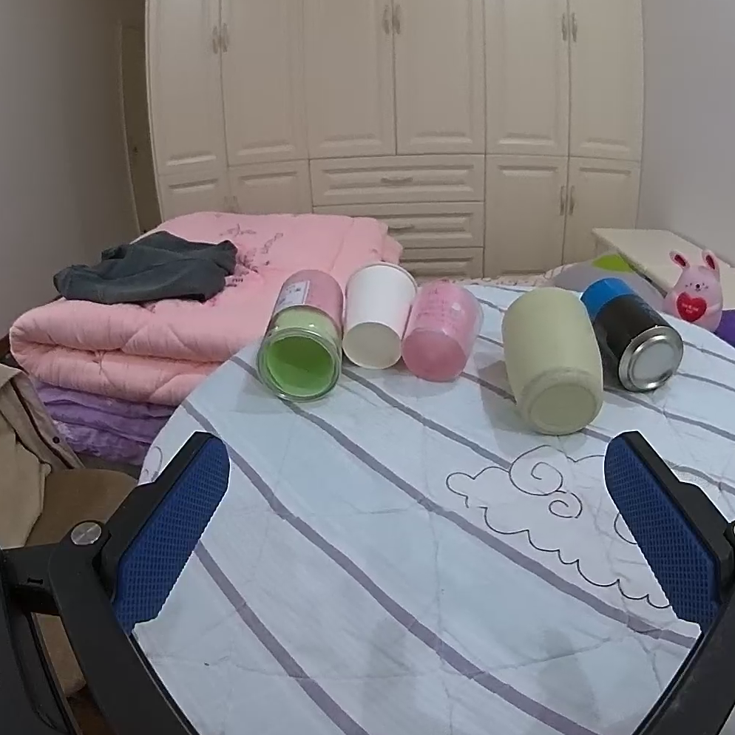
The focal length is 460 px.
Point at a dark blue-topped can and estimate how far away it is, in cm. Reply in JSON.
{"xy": [633, 333], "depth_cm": 34.7}
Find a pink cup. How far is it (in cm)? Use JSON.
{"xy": [441, 330], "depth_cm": 37.2}
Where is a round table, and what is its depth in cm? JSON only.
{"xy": [395, 528], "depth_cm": 24.5}
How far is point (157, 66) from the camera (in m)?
1.767
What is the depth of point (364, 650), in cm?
17.0
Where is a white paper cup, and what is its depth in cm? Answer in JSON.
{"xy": [378, 315], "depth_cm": 39.3}
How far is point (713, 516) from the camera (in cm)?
6.9
